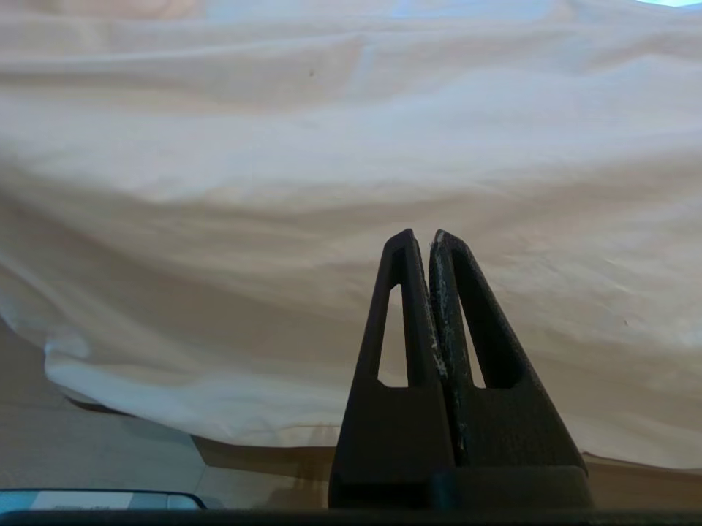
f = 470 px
| pixel (683, 306) camera distance (cm) | 26.5 |
| pixel (226, 25) → pixel (668, 117) length (cm) | 29.7 |
| deeper object, pixel (93, 356) vs pixel (246, 157) | pixel (93, 356) |
| pixel (226, 25) vs pixel (673, 218) closest | pixel (673, 218) |
| camera-to-pixel (613, 206) distance (cm) | 26.1 |
| pixel (668, 117) z-depth (cm) | 26.3 |
| 3D distance between pixel (673, 218) and pixel (683, 306) (cm) | 5.6 |
